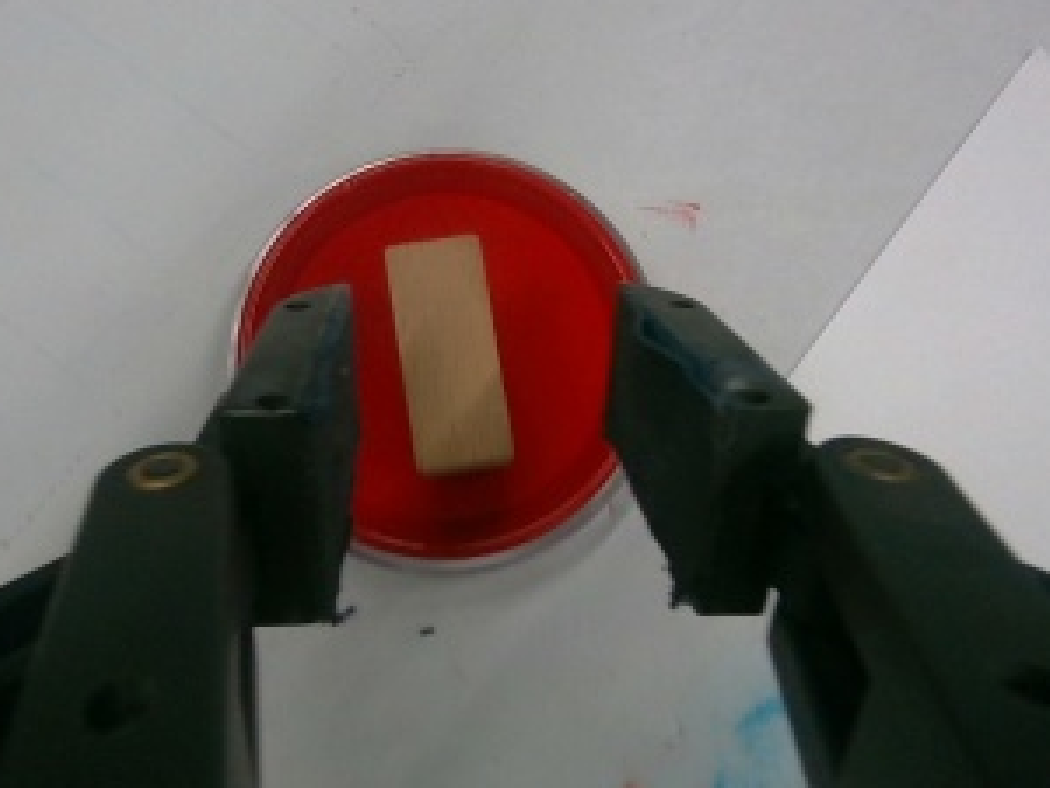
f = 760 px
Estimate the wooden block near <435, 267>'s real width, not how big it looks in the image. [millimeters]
Just about 14 mm.
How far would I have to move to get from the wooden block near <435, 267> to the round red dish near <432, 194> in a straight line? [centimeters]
Somewhere around 3.3 cm.
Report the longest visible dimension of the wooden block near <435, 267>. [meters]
Roughly 0.036 m at its longest.
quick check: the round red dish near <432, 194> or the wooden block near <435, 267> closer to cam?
The wooden block, it seems.
